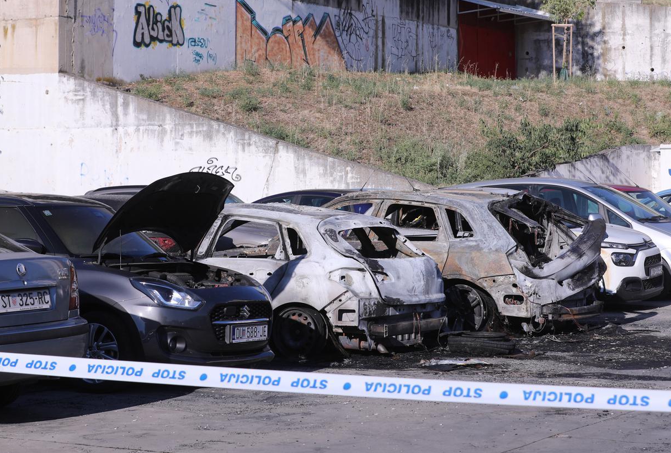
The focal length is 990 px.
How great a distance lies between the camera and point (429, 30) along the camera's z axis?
130 feet

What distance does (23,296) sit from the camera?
22.9 feet

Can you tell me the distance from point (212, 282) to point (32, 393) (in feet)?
5.80

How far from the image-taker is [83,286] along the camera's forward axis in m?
8.33

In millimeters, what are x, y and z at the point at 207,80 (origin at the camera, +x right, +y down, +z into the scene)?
(-3766, -4300, 29306)

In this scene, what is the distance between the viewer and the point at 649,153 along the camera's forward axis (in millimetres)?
26504

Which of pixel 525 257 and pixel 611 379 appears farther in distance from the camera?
pixel 525 257

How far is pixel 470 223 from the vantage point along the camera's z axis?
10730 mm

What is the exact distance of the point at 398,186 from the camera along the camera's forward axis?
21.9 m

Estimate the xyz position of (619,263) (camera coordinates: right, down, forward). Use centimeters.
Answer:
(379, 49, 1306)

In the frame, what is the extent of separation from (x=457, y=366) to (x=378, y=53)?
28215mm

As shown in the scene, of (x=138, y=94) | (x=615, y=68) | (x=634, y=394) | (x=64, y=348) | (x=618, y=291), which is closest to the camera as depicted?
(x=634, y=394)

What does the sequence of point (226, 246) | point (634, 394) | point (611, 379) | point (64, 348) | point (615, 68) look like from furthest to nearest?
1. point (615, 68)
2. point (226, 246)
3. point (611, 379)
4. point (64, 348)
5. point (634, 394)

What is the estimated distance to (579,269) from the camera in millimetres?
10679

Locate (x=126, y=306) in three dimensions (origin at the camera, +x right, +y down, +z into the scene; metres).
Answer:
(-1.71, 0.65, 8.16)

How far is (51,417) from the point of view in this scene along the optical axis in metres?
7.48

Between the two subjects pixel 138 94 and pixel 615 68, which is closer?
pixel 138 94

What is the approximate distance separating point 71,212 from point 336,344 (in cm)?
277

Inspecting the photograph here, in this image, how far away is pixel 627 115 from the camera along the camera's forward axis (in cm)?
3395

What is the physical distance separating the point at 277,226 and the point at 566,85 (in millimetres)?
27952

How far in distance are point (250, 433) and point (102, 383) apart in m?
2.01

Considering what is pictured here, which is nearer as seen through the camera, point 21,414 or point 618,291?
point 21,414

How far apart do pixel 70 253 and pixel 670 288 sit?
31.0 feet
